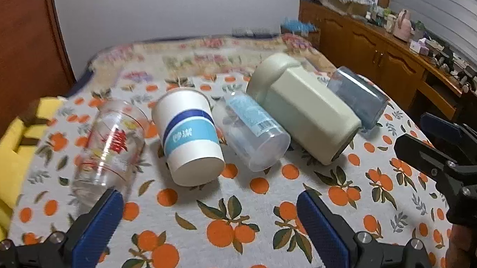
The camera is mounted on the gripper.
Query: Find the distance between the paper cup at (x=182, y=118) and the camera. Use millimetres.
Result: Around 207 mm.
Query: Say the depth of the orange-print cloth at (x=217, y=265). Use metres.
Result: Around 0.157 m.
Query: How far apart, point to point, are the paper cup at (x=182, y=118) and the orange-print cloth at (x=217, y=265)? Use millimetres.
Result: Around 140 mm.
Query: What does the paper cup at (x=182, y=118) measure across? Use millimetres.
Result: Around 54 mm.
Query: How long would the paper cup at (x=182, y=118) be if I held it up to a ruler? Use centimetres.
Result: Around 10.3 cm.
